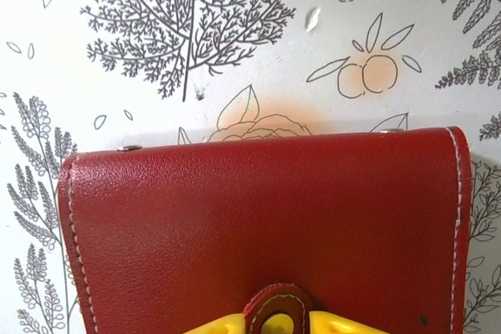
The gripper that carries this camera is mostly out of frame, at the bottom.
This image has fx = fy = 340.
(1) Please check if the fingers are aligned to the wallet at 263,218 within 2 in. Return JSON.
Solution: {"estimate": true}
